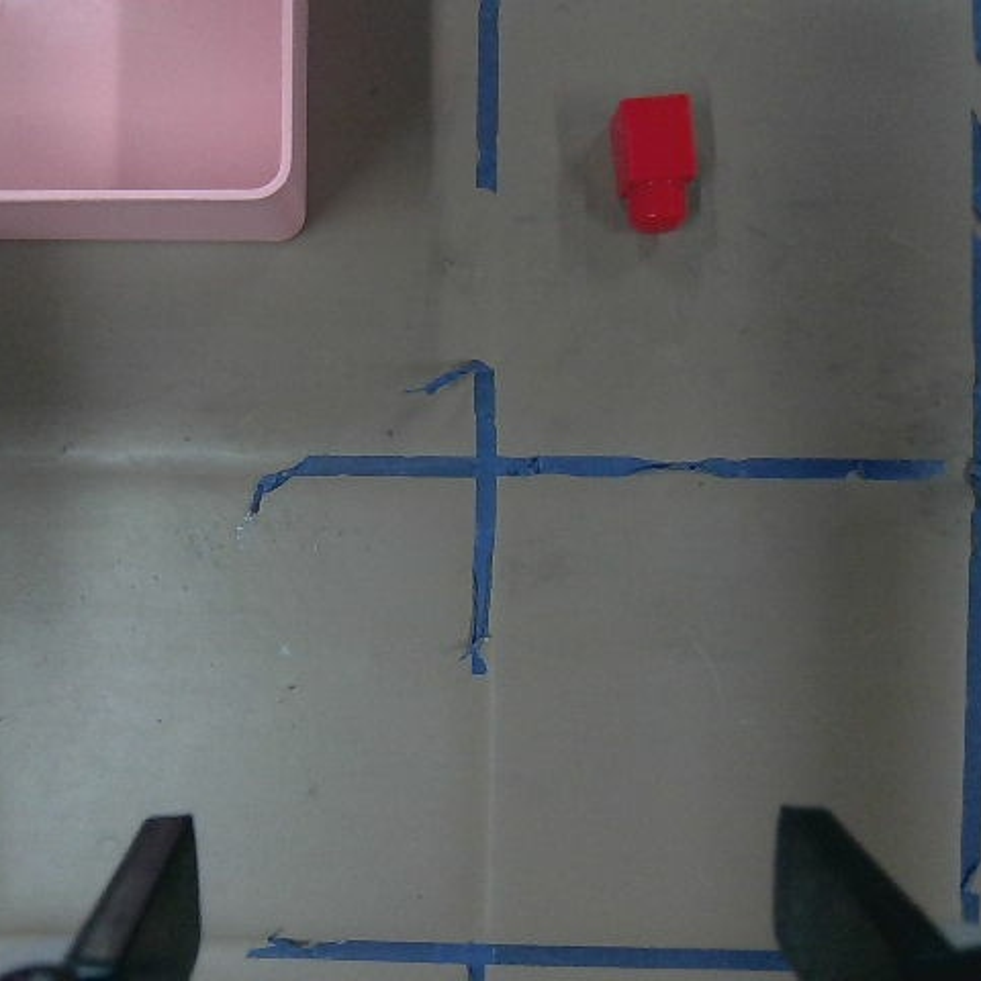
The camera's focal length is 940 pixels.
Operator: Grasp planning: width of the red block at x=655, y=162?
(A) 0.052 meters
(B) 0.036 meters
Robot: B
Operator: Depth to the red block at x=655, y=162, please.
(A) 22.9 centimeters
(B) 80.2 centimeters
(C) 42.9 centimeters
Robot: C
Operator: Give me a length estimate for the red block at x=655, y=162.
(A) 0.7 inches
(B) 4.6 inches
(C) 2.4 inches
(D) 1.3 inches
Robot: C
